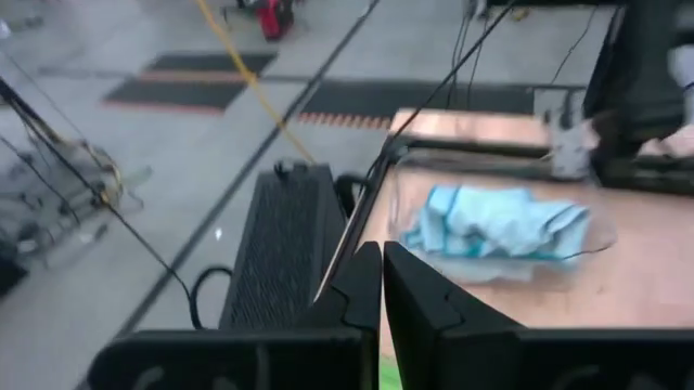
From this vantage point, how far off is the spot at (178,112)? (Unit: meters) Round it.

Approximately 2.7 meters.

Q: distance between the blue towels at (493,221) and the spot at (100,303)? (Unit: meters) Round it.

Approximately 1.8 meters.

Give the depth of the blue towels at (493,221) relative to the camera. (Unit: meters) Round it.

Approximately 0.4 meters.

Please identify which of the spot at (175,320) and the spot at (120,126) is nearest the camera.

The spot at (175,320).

